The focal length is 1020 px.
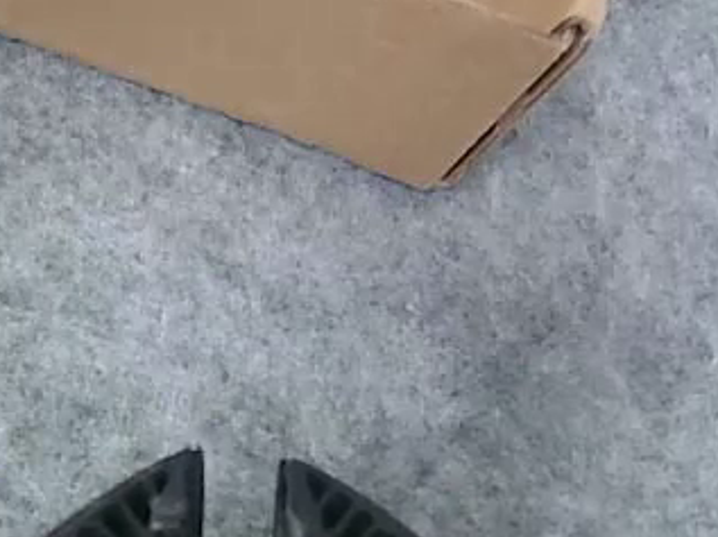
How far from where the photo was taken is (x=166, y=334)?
0.555 ft

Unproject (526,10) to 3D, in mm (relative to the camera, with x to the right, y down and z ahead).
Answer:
(26, -40, 162)

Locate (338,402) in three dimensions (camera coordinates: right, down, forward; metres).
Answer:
(-0.003, 0.023, 0.173)

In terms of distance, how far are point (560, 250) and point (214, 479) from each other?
0.260ft

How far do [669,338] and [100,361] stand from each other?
106 millimetres

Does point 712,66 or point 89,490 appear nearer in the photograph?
point 89,490

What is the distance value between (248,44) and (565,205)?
72mm

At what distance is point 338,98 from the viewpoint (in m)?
0.170

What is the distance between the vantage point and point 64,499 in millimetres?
156

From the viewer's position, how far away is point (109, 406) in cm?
16.2

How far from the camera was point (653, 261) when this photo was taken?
201 millimetres

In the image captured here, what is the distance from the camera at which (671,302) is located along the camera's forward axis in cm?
20.0

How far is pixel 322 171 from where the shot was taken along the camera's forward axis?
0.615 feet

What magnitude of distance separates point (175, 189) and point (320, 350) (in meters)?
0.038

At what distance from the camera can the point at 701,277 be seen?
0.203 metres

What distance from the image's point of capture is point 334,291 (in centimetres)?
18.0

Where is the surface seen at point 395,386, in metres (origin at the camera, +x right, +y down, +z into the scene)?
(0.006, 0.021, 0.177)

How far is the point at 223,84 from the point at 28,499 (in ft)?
0.247

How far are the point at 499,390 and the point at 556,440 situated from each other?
0.044 ft
